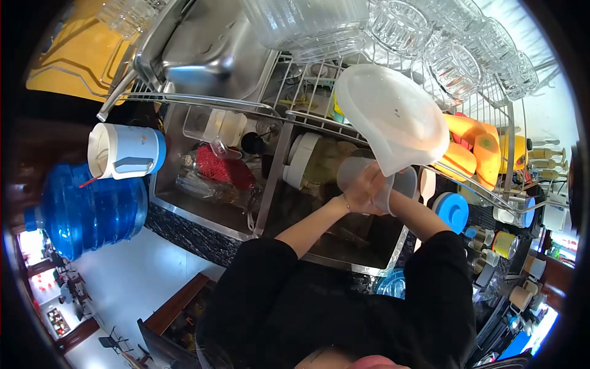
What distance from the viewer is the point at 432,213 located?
0.303 meters

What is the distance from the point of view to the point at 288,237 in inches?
15.44

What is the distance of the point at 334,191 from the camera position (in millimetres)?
719

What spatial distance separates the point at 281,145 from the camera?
47.8 centimetres

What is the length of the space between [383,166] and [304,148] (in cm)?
42.4

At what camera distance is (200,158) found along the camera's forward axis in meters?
0.589

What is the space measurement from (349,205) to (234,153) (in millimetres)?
386

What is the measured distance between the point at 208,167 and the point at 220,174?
0.188 ft

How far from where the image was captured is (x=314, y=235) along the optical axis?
0.404m

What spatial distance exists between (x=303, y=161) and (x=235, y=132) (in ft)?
0.866

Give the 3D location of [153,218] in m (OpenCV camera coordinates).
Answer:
(-0.496, 0.105, 0.512)

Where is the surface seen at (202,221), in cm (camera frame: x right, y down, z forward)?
(-27.5, 9.7, 49.7)

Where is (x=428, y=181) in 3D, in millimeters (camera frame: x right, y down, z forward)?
(375, -20, 438)

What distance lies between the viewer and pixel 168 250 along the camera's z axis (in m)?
1.573

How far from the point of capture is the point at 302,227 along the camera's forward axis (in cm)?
40.1

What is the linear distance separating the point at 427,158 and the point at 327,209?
0.301 metres

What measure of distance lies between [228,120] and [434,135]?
63.9cm

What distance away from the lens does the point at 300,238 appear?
0.393 metres
